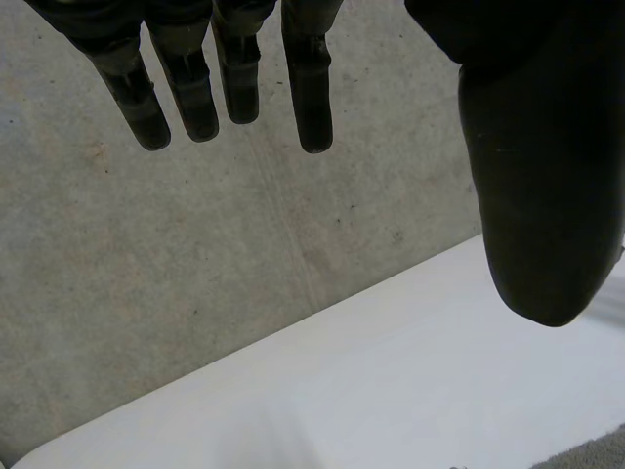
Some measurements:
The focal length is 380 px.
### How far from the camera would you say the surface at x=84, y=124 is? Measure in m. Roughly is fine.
0.59 m

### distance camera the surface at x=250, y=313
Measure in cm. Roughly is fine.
71 cm

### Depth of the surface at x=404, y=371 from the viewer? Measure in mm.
494 mm

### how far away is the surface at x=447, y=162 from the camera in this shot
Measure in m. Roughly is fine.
0.81 m

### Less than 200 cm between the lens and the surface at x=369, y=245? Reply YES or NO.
YES

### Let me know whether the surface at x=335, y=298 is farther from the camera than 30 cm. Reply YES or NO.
YES

